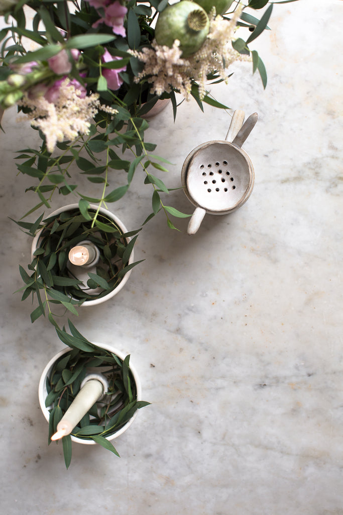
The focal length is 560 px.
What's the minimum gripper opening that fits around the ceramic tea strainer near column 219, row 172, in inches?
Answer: 3.5 in
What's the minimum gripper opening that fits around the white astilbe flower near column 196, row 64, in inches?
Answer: 2.2 in
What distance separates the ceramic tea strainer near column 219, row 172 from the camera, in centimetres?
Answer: 69.1 cm
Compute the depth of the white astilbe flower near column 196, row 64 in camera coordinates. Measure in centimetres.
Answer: 52.5 cm
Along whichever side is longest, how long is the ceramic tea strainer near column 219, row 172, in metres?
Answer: 0.167 m
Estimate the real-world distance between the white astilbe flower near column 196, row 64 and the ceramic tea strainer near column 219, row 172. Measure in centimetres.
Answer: 18.6 cm
